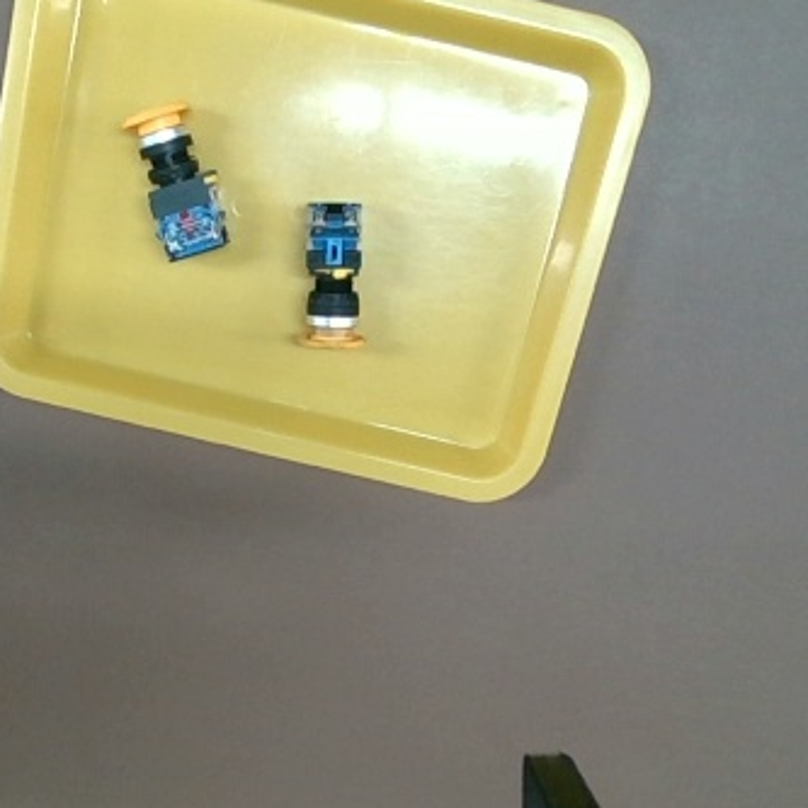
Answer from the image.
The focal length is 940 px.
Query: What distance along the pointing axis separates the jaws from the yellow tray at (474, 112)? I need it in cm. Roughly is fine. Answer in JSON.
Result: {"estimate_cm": 37}
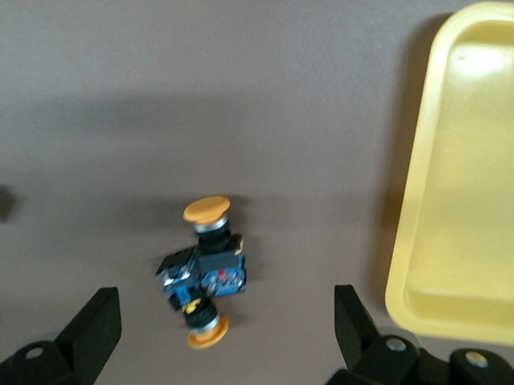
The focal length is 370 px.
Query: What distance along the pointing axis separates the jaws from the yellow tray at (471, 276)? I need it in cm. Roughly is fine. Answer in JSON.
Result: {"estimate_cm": 15}
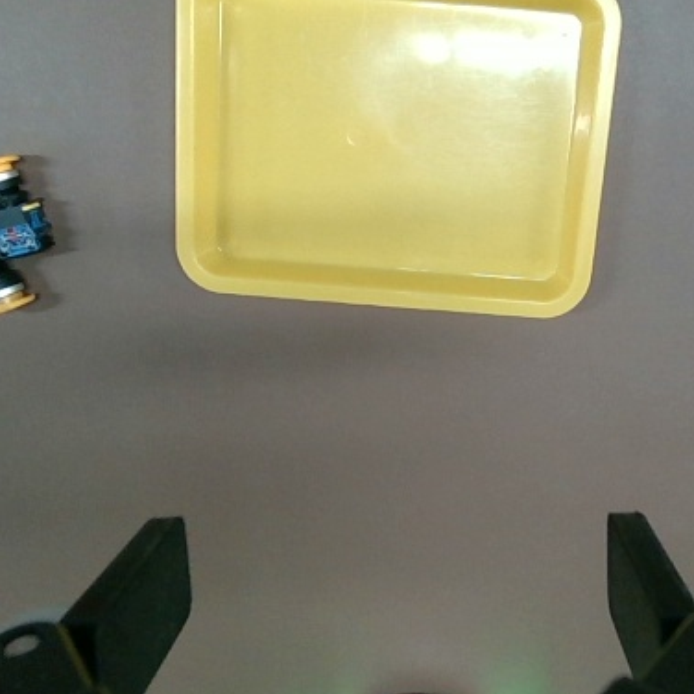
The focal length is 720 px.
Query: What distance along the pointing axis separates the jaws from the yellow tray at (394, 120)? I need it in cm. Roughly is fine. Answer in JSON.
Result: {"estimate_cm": 43}
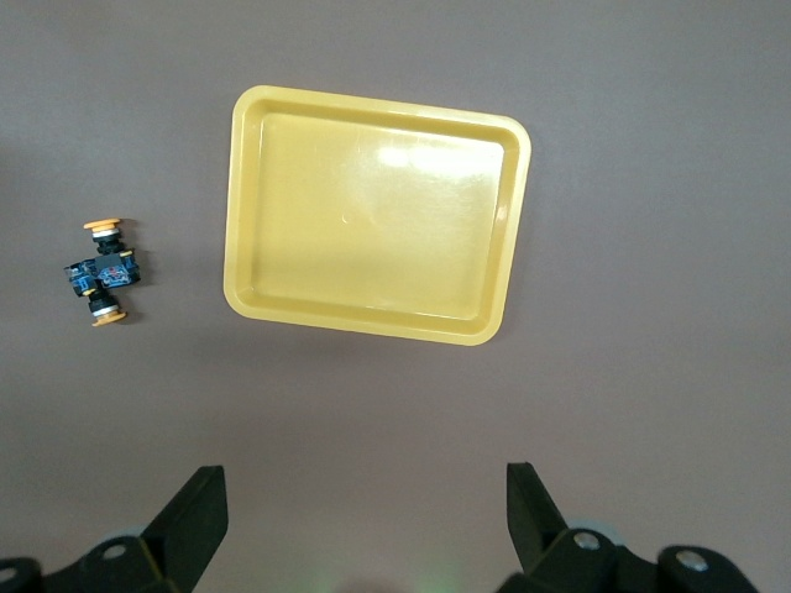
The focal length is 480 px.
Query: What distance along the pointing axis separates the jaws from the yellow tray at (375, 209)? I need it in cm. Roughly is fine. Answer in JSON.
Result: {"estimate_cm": 42}
